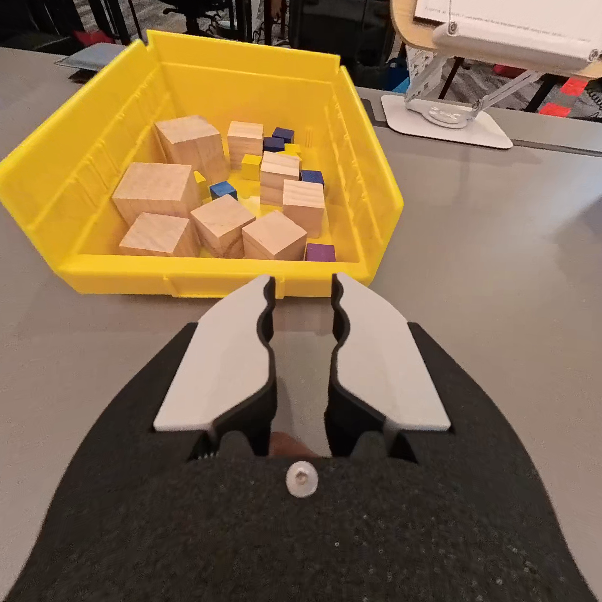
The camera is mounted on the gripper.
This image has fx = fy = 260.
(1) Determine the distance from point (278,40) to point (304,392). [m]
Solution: ~4.043 m
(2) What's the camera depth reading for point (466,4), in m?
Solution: ~0.310 m
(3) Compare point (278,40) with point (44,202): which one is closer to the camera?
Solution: point (44,202)
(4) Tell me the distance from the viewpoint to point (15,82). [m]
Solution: ~0.403 m
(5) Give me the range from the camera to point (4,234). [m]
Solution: ~0.240 m
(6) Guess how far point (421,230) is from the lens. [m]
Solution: ~0.300 m
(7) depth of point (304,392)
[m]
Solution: ~0.187 m
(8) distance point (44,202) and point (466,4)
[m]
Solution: ~0.489 m
